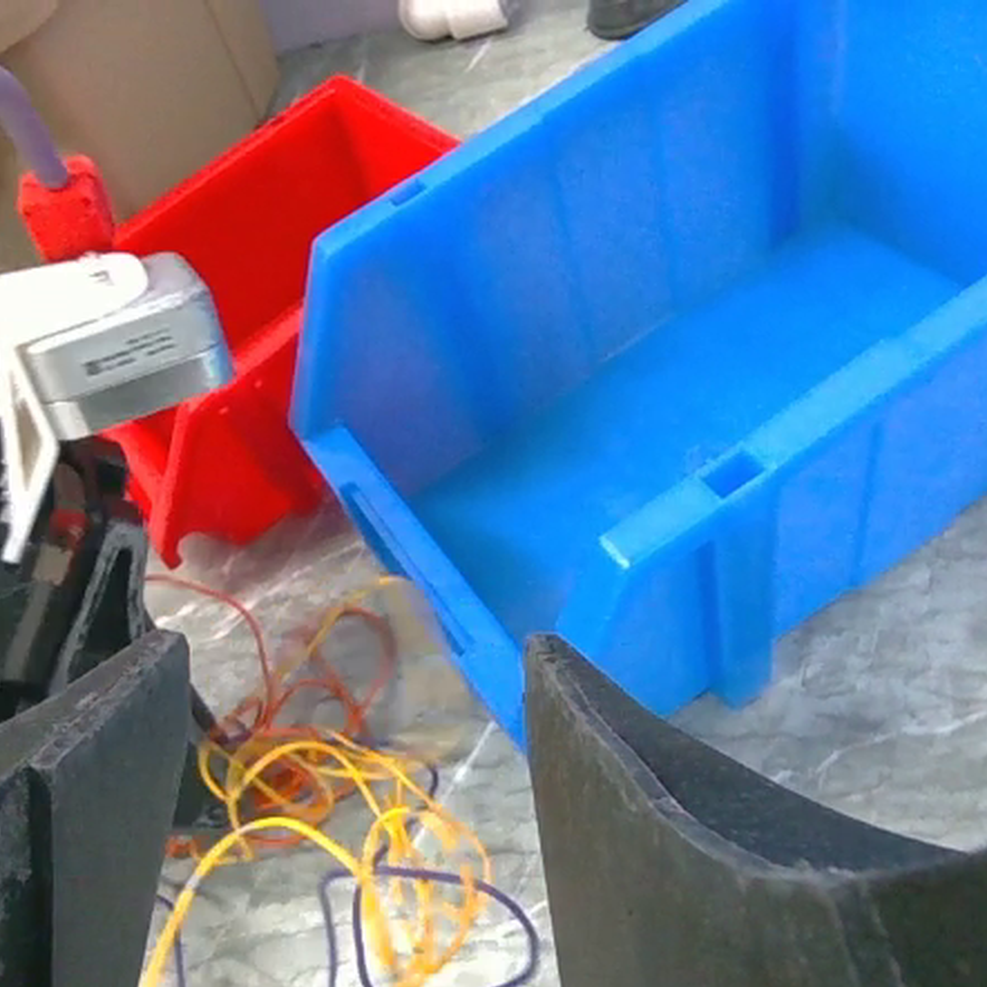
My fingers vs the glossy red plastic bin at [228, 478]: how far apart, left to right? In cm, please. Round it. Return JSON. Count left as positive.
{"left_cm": 5}
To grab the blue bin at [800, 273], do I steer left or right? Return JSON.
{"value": "right"}
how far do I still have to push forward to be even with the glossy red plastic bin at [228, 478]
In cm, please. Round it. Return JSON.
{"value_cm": 16}
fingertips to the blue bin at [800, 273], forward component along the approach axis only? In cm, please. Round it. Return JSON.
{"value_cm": 23}
